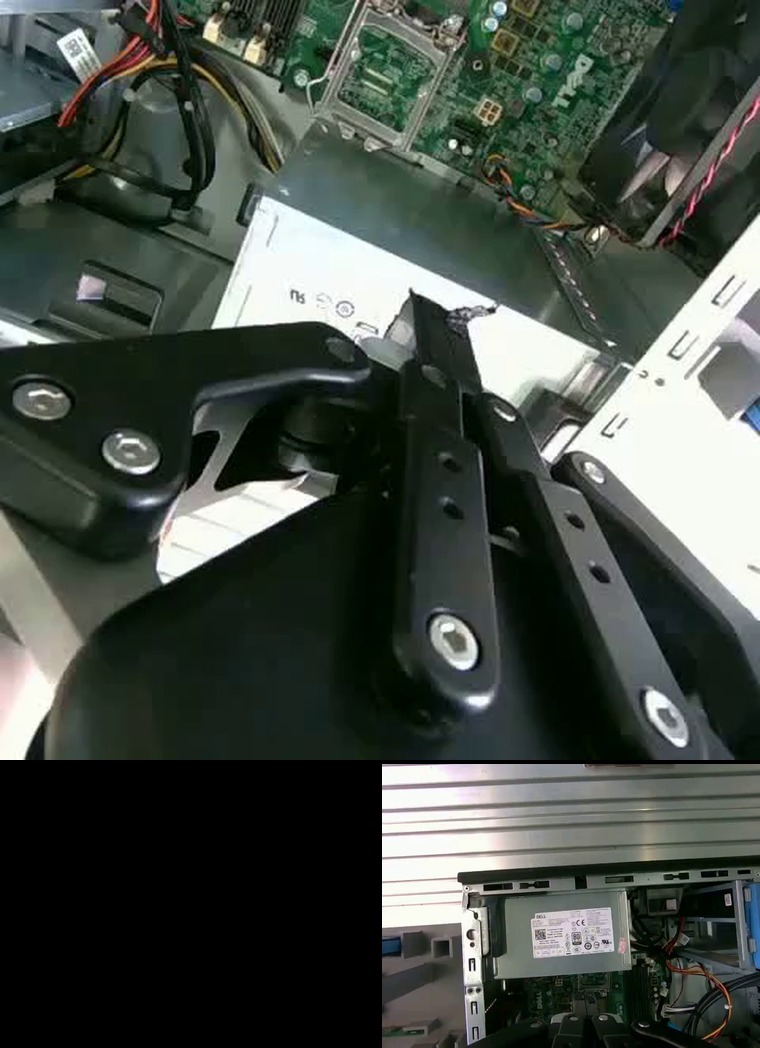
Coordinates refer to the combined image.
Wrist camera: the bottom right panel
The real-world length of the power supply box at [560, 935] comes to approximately 0.116m.
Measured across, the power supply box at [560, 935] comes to 0.077m.
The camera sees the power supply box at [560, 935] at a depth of 0.222m.
